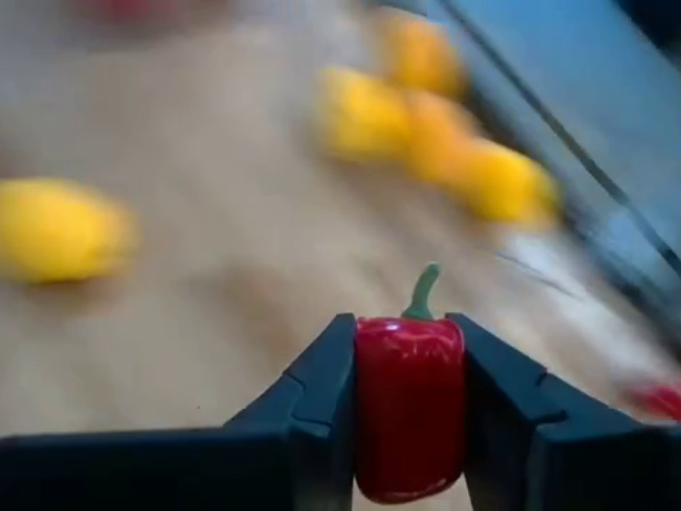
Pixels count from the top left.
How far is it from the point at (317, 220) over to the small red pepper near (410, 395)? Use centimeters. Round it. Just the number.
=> 25
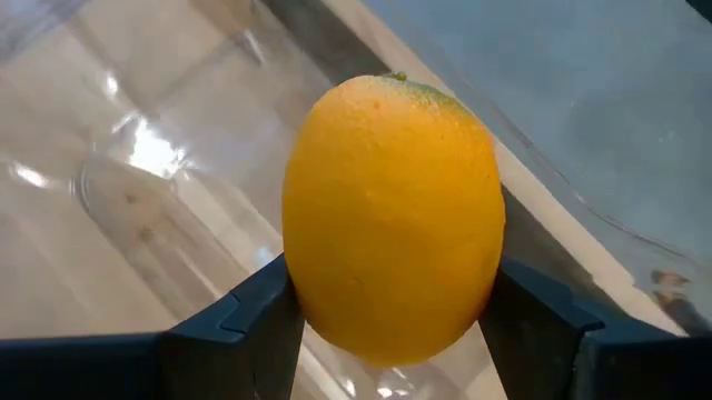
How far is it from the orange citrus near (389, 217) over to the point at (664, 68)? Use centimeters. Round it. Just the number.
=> 24
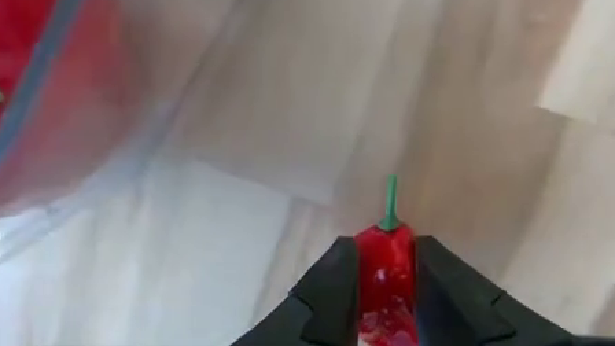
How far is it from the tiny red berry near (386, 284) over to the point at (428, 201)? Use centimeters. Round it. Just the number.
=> 3
